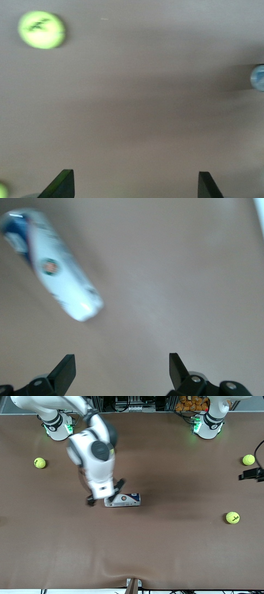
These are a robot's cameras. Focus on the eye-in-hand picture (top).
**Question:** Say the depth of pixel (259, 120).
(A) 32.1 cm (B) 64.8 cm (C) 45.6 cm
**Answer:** (B) 64.8 cm

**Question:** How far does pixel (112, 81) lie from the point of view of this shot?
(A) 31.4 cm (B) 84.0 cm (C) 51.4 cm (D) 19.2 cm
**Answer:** (C) 51.4 cm

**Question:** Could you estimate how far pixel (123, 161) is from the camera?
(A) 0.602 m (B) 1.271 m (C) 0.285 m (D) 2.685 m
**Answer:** (A) 0.602 m

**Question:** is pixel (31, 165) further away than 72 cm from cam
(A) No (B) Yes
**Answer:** (A) No

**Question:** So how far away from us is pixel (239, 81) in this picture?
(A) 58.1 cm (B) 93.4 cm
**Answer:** (A) 58.1 cm

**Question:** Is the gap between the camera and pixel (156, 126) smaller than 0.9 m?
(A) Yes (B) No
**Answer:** (A) Yes

